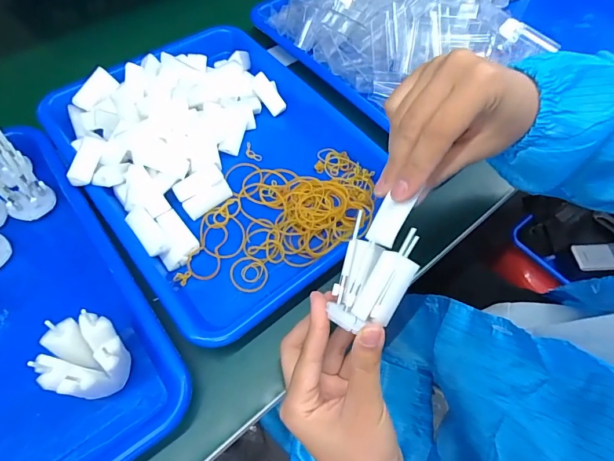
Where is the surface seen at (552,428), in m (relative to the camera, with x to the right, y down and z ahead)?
(0.151, 0.122, 0.244)

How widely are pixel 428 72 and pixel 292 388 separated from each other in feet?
0.717

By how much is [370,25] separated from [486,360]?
375 millimetres

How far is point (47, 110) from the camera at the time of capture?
0.399m

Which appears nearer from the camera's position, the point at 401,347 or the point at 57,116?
the point at 57,116

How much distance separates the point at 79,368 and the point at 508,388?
0.985 feet

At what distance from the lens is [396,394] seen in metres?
0.451

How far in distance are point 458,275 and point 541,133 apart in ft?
1.225

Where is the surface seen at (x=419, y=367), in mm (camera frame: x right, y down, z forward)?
(140, 170, 492)

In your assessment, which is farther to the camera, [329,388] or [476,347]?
[476,347]

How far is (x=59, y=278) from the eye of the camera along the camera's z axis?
13.32 inches

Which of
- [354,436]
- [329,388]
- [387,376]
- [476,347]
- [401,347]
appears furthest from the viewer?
[401,347]

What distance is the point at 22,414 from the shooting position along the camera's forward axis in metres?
0.283

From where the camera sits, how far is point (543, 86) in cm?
25.3

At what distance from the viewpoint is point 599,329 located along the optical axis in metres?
0.277

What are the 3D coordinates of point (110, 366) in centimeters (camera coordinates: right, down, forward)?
(-12.6, 8.7, 25.3)

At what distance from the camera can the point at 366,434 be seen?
0.798ft

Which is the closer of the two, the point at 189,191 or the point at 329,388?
the point at 329,388

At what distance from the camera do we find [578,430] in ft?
0.740

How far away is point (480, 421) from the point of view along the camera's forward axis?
0.299m

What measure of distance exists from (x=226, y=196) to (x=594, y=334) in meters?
0.318

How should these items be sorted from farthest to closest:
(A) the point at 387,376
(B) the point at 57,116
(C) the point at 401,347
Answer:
(C) the point at 401,347 > (A) the point at 387,376 > (B) the point at 57,116

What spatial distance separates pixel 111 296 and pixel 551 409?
33.2cm
